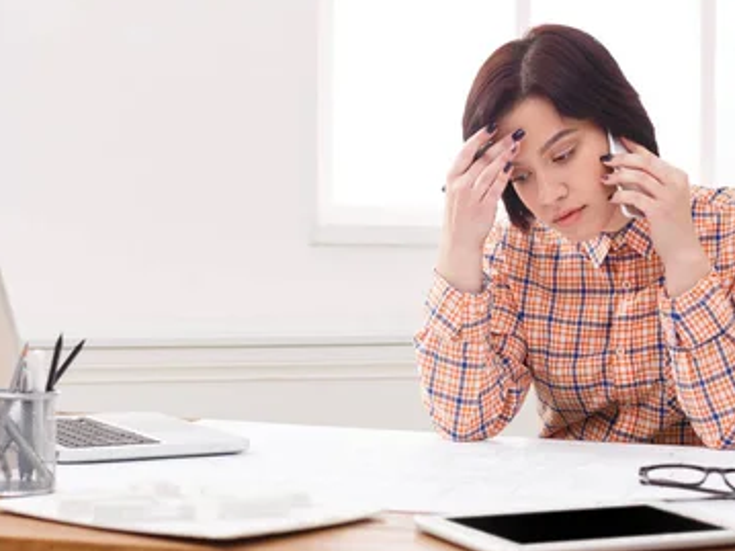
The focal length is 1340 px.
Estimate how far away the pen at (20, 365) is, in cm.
117.4
